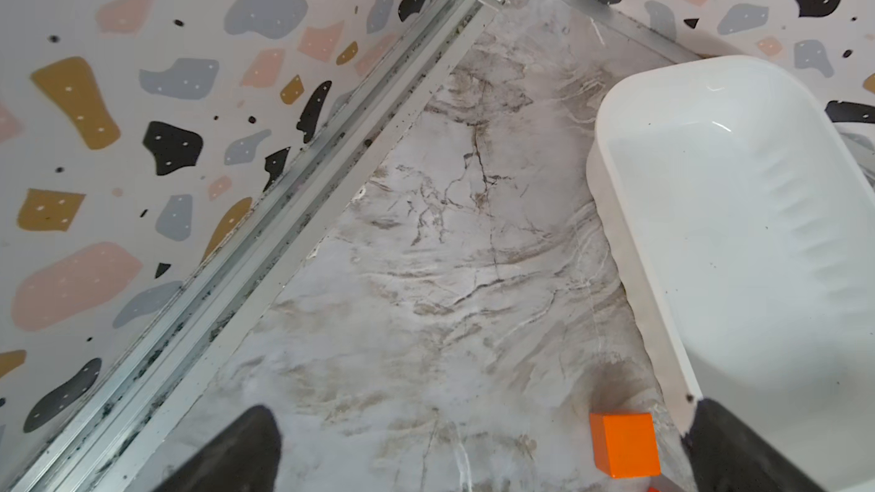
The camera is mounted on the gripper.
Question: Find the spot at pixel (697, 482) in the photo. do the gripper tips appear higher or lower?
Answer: Higher

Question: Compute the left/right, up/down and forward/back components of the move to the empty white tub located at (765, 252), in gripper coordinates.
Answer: Right by 21.0 cm; down by 9.3 cm; forward by 19.4 cm

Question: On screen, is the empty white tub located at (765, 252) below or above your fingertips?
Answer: Above

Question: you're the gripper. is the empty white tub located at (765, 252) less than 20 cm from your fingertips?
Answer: Nope

